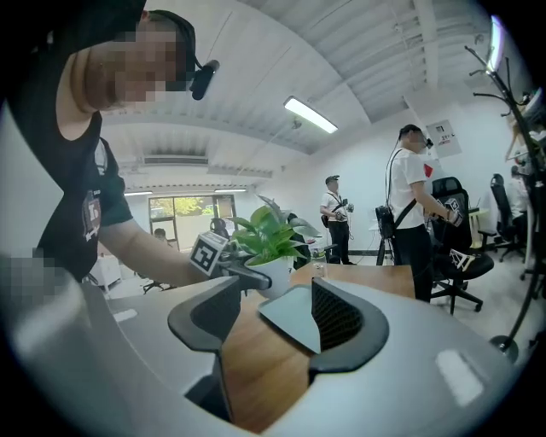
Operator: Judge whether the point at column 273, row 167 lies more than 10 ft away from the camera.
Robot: Yep.
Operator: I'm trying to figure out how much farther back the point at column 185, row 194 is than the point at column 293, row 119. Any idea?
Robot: Around 7 ft.
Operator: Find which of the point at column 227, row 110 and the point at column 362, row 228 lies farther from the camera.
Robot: The point at column 362, row 228.
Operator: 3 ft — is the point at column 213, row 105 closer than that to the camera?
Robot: Nope.
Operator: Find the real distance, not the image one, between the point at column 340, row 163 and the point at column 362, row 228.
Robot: Around 5 ft.
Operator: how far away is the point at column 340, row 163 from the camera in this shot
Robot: Around 9 ft.
